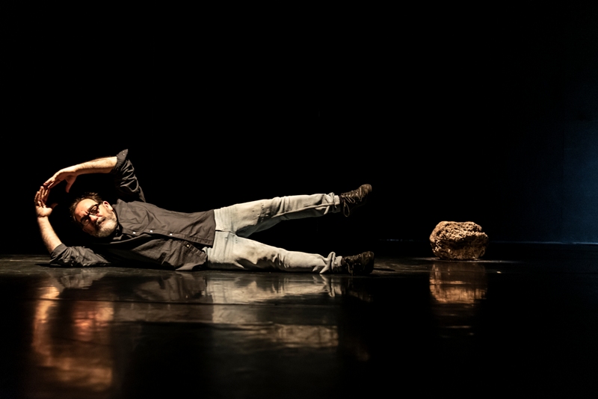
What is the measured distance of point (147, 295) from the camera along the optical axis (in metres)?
2.21

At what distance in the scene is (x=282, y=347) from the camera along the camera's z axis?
1.42 meters

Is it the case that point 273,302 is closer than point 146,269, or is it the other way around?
point 273,302

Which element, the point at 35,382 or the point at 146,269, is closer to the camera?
the point at 35,382

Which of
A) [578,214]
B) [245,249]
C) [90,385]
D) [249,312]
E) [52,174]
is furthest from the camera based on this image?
[578,214]

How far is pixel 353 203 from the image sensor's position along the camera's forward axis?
315 cm

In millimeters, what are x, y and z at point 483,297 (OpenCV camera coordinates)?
(773, 413, 2244)

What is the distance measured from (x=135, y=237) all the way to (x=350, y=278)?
48.5 inches

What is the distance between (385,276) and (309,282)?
18.9 inches

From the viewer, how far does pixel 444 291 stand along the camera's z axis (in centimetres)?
238

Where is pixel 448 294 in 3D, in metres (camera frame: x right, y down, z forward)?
(0.65, 0.41, 2.30)

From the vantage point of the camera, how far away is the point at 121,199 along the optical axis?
3.40m

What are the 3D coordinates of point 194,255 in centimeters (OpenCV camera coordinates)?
(-60, 32, 305)

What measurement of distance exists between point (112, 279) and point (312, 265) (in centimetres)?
104

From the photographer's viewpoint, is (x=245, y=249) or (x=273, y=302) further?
(x=245, y=249)

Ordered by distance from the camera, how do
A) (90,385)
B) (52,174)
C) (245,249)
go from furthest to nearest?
(52,174)
(245,249)
(90,385)

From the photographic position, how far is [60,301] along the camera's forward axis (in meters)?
2.06

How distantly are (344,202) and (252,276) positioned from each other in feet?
2.33

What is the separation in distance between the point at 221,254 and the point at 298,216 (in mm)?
507

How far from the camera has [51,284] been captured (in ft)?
8.21

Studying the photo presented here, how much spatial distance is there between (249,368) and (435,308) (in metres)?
0.95

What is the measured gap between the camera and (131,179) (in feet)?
10.9

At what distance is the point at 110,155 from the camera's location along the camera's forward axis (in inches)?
163
